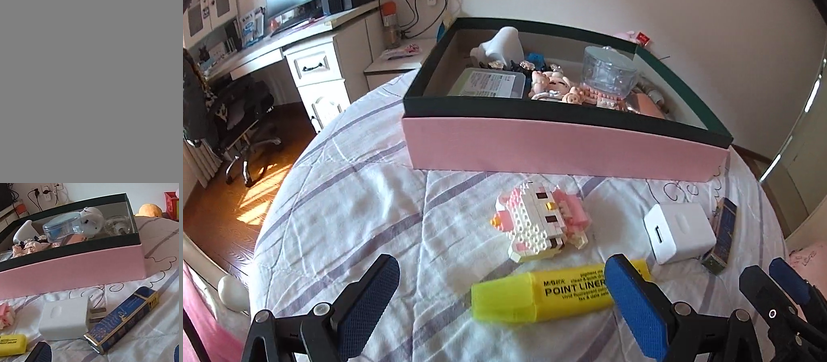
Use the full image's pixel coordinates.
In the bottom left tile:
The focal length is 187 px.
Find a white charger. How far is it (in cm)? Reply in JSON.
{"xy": [65, 319], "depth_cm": 16.3}
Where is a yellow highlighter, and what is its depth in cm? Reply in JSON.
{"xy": [3, 346], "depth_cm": 15.9}
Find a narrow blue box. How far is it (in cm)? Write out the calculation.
Position in the image: (124, 319)
Edges: (114, 309), (132, 328)
Size in pixels = √((132 - 114)² + (328 - 309)²) = 26 px
Real size ≈ 2.3 cm
Distance from the camera = focal length · real size / size in pixels = 187 · 2.3 / 26 = 16.5 cm
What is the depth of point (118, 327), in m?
0.153
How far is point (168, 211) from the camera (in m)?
1.151
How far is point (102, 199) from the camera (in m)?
0.353
